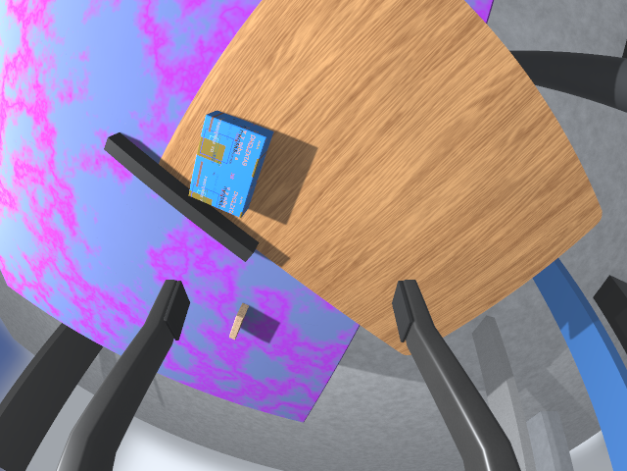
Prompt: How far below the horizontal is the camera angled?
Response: 57 deg

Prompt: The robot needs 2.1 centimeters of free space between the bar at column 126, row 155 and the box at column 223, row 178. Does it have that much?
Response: no

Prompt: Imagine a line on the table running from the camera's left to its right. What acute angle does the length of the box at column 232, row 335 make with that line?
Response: 68 deg

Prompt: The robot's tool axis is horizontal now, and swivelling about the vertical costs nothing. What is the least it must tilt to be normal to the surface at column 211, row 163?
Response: 90 deg

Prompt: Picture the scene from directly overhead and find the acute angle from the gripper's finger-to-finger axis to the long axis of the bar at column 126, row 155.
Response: 39 deg

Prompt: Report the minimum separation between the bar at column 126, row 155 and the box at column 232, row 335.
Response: 8.7 centimeters

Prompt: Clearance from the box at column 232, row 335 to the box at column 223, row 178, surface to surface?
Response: 14.2 centimeters

